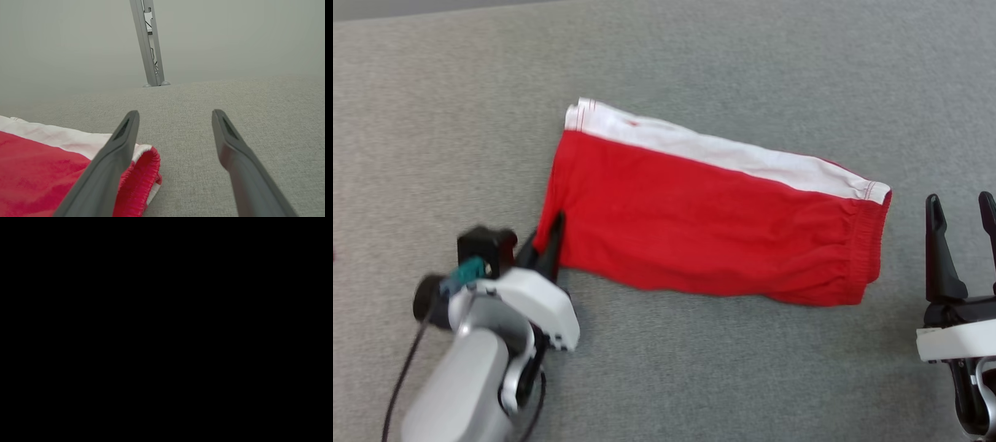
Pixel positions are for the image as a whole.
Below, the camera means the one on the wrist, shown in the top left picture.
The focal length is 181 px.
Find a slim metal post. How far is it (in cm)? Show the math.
Pixel: (144, 26)
Edge pixels: (133, 20), (155, 16)
Span in pixels = √((155 − 133)² + (20 − 16)²) = 22 px
True span ≈ 7.1 cm
Distance = focal length × true span / span in pixels = 181 × 7.1 / 22 = 58.4 cm
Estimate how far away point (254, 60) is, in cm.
66.0
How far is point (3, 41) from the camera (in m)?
0.617
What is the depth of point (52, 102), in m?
0.379
